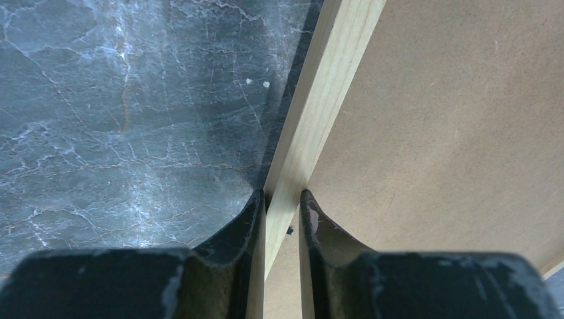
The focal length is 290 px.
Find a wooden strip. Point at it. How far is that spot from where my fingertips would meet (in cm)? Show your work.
Where the fingertips would meet: at (282, 196), depth ≈ 14.9 cm
Wooden strip: at (347, 20), depth ≈ 9.7 cm
Ahead = object depth - fingertip depth = 9.7 - 14.9 = -5.2 cm
Right of the fingertips ≈ 2.3 cm
Down from the fingertips ≈ -6.6 cm
Total distance = sqrt(ahead^2 + right^2 + down^2) = sqrt((-5.2)^2 + 2.3^2 + (-6.6)^2) = 8.7 cm
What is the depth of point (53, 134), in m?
0.111
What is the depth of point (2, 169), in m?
0.116
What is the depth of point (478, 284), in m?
0.031
